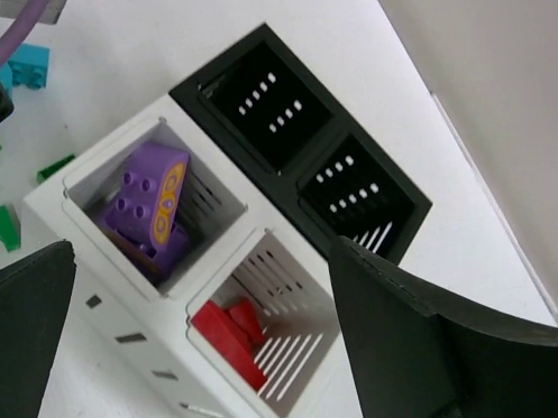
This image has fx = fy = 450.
(1) For someone standing behind the camera and looking the same way, is the purple rounded brick at pixel (149, 205) to their right or left?
Solution: left
(2) With y measured downward from the top of the image, whose center has the higher y number, the purple rounded brick at pixel (149, 205) or the red brick at pixel (231, 335)?
Solution: the red brick
(3) Which half of the photo could be discarded by mistake without losing the purple rounded brick at pixel (149, 205), right or left?
Solution: right
